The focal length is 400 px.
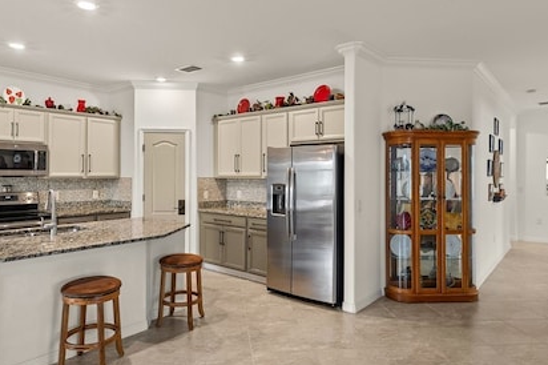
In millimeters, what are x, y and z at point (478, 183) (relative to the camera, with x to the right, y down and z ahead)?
(2586, 3, 5346)

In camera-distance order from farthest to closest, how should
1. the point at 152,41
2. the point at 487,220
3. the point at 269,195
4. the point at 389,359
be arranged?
the point at 487,220
the point at 269,195
the point at 152,41
the point at 389,359

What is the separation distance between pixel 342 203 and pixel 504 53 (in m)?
2.48

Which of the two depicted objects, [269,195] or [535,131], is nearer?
[269,195]

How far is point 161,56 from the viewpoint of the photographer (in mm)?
4609

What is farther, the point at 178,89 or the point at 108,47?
the point at 178,89

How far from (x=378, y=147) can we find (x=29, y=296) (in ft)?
12.6

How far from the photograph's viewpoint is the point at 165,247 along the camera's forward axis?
4.07 metres

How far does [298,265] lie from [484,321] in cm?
193

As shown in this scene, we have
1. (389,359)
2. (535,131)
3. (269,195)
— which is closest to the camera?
(389,359)

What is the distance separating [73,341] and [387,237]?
11.5ft

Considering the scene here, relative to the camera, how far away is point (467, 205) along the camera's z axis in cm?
485

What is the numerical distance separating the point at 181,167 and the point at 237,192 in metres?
1.03

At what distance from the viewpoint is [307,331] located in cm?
387

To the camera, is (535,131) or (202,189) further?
(535,131)

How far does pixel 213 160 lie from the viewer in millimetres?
6366

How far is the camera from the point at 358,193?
14.8 feet

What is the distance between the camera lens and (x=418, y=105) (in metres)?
4.99

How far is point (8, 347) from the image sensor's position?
107 inches

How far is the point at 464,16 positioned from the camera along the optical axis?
141 inches

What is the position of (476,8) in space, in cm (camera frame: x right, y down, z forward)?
(166, -143, 342)

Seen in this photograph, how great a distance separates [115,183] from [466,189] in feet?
16.0

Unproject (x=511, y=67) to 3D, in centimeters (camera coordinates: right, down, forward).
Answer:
(298, -146, 529)
